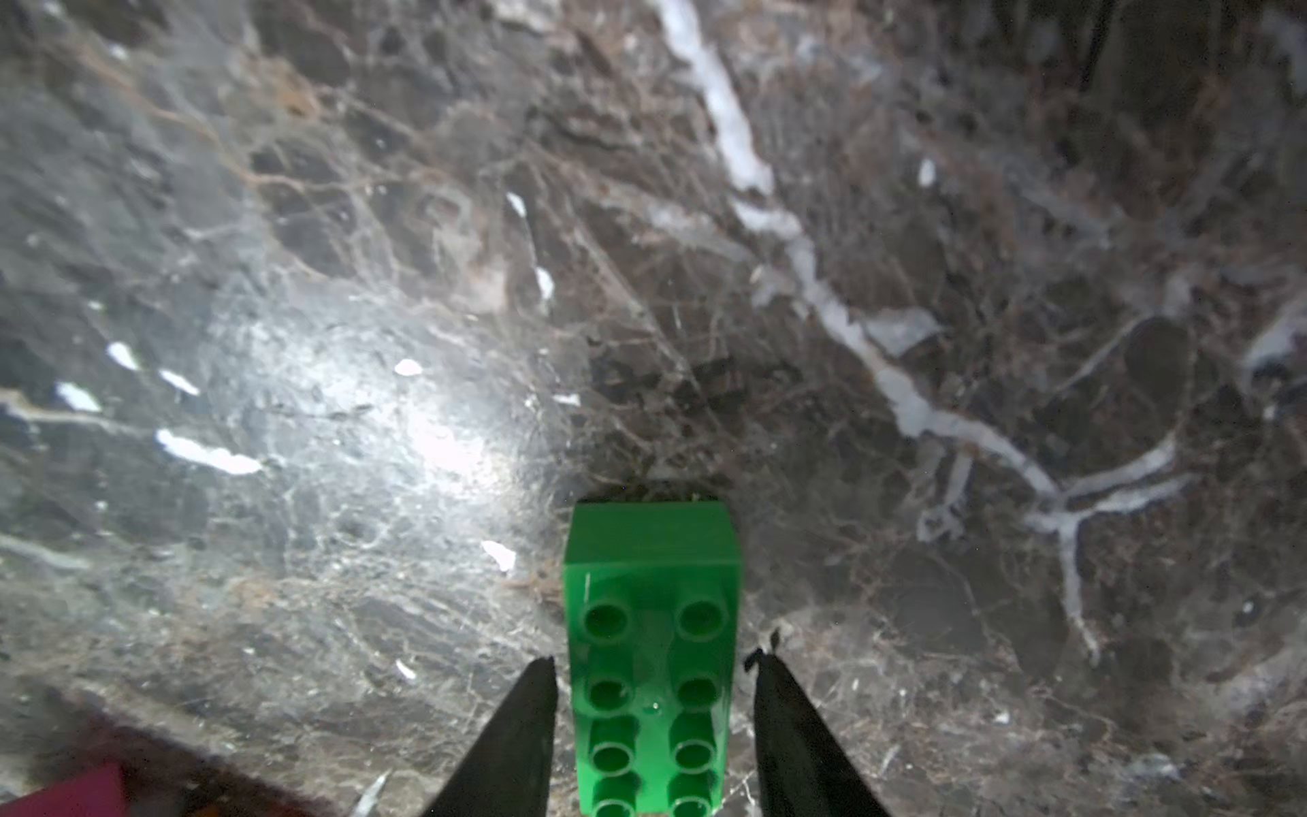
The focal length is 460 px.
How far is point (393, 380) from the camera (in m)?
0.09
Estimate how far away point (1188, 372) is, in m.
0.09
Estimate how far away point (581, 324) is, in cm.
8.3
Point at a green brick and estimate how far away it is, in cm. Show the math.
Pixel: (651, 566)
Endpoints: (570, 659), (734, 659)
Size in pixels = 734 - 570 = 164 px
Actual size: about 3.1 cm
Distance = focal length * actual size / size in pixels = 460 * 3.1 / 164 = 8.7 cm
